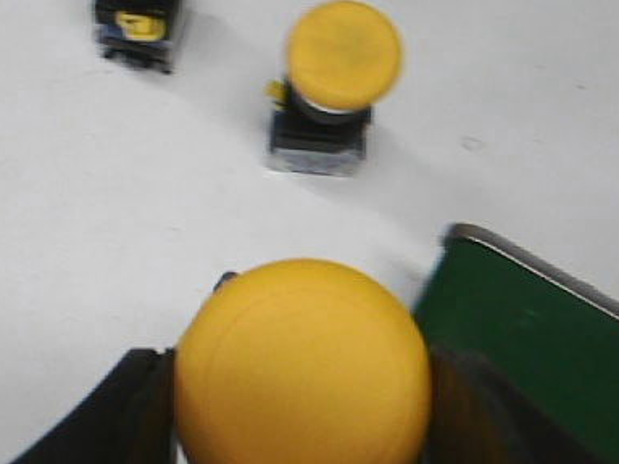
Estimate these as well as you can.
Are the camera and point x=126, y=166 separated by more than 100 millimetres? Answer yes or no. yes
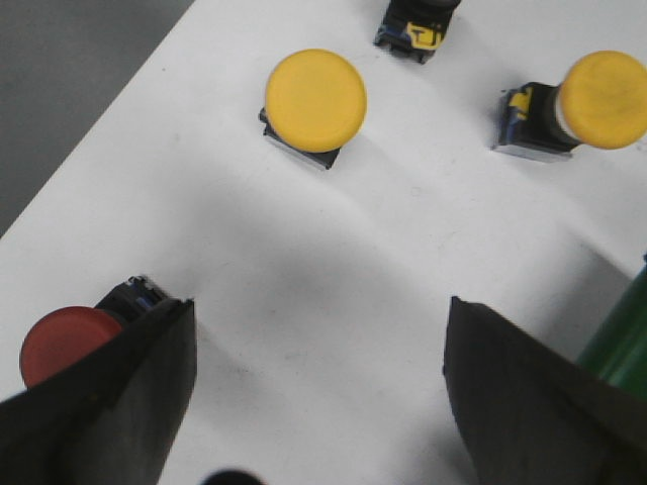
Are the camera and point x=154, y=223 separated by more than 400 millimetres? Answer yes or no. no
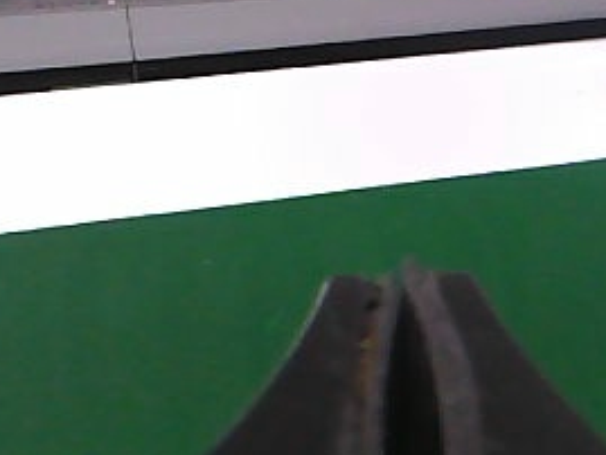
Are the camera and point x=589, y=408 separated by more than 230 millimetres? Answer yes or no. yes
